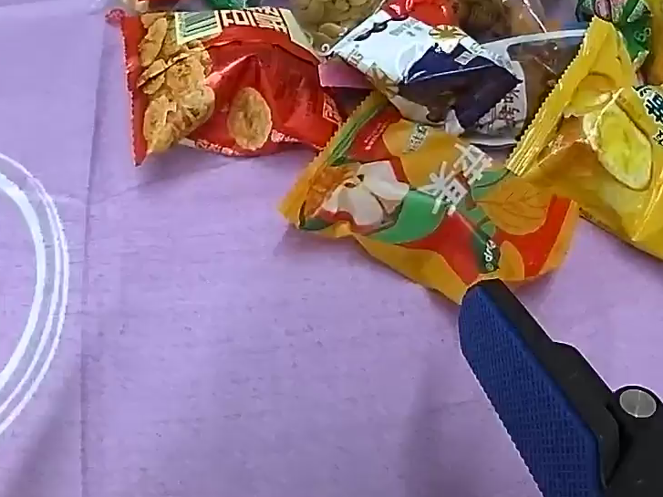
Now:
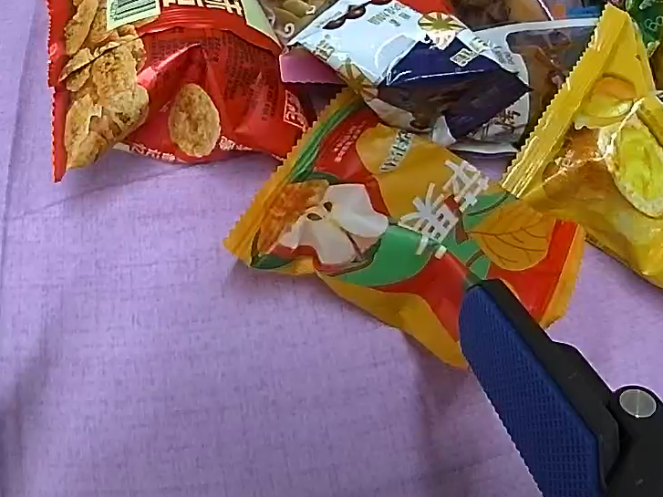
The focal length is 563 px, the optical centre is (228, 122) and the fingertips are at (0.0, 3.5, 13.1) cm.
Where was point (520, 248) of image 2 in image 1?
[521, 216]
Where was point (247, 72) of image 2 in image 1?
[293, 77]
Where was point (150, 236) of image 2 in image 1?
[214, 213]
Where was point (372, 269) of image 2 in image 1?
[397, 228]
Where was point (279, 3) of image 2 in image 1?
[316, 27]
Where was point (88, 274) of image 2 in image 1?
[161, 243]
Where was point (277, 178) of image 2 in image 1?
[319, 161]
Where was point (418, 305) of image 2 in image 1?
[435, 259]
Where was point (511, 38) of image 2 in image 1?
[511, 49]
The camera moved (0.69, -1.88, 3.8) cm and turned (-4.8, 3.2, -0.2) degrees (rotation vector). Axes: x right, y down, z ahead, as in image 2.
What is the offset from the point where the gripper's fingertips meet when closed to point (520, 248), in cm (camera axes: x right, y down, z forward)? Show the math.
Match in image 1: (521, 216)
Lens distortion: large, but it mostly cancels out here
With the camera's turn undone = (521, 216) rotated by (4.8, -3.2, 0.2) degrees = (479, 167)
Shift in y = 167 - 248 = -81 px
Pixels from centre = 167 - 122 = 45 px
Depth = (focal length × move down - pixels from centre × move ahead) / shift = (563 × (-1.88) - 45 × 3.8) / (-81) = (-1058.44 - 171) / (-81) = -1229.44 / (-81) = 15.2 cm
Right of the camera ≈ 8.9 cm
Down from the camera ≈ 3.8 cm
From the fingertips = (right, down, depth) - fingertips = (8.9, 3.8, 15.2) - (0.0, 3.5, 13.1) = (8.9, 0.3, 2.1) cm
Is that point where the fingertips would close? no
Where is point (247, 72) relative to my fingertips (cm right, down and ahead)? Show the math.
Match in image 1: (293, 77)
Lens distortion: small
With the camera's turn undone = (293, 77) rotated by (4.8, -3.2, 0.2) degrees = (262, 30)
Shift in y = 30 - 72 = -42 px
Pixels from centre = 30 - 122 = -92 px
Depth = (focal length × move down - pixels from centre × move ahead) / shift = (563 × (-1.88) - (-92) × 3.8) / (-42) = (-1058.44 - (-349.6)) / (-42) = -708.84 / (-42) = 16.9 cm
Right of the camera = (x - centre x) × depth / focal length = (247 - 228) × 16.9 / 563 = 0.6 cm
Down from the camera = (y - centre y) × depth / focal length = (72 - 122) × 16.9 / 563 = -1.5 cm
From the fingertips = (right, down, depth) - fingertips = (0.6, -1.5, 16.9) - (0.0, 3.5, 13.1) = (0.6, -5.0, 3.8) cm
Is that point where the fingertips would close? no
